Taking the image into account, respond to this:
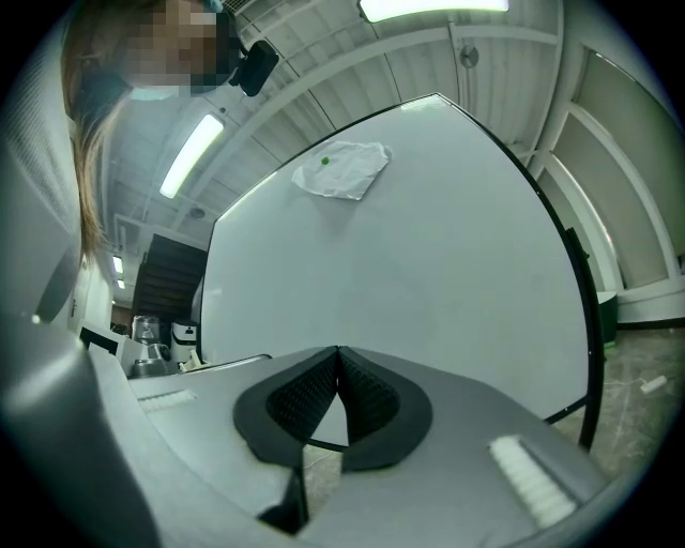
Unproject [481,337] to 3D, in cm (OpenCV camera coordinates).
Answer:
(20.7, 10.2, 18.2)

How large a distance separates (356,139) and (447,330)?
1.704 ft

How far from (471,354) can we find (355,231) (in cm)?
29.5

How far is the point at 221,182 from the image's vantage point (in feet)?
5.105

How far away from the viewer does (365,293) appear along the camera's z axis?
28.2 cm

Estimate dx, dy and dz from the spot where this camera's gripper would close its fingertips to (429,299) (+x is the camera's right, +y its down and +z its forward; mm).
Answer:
(147, -5, 125)

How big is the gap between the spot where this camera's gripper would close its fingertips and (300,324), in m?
0.246

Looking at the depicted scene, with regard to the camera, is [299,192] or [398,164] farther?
[299,192]

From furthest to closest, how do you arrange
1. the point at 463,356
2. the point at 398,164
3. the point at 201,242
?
the point at 201,242, the point at 398,164, the point at 463,356

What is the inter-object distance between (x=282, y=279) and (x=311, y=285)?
95 millimetres

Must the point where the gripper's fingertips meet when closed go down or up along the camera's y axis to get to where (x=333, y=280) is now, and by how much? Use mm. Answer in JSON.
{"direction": "up", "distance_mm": 29}

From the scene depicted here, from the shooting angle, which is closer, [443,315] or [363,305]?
[443,315]

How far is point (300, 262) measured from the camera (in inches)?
14.58

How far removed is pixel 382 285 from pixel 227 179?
2.203m

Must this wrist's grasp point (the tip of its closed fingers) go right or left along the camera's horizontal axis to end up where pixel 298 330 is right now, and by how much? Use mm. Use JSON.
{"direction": "left", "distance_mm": 84}

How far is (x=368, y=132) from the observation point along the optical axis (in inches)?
15.12

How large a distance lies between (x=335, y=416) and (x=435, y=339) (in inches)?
9.17

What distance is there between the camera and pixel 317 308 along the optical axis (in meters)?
0.320

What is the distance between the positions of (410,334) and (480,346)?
10.9 centimetres

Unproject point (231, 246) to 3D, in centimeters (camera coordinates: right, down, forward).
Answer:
(-42.2, -8.6, 55.5)

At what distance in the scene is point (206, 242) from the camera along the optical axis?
231.2 centimetres

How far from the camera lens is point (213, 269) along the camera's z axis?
0.595m

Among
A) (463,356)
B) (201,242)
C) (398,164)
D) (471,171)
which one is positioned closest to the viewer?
(463,356)

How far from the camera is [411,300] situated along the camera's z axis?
24.4 cm

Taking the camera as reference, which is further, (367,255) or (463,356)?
(367,255)

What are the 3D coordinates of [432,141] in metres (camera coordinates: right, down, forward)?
(0.216, -0.297, 0.287)

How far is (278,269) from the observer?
15.72 inches
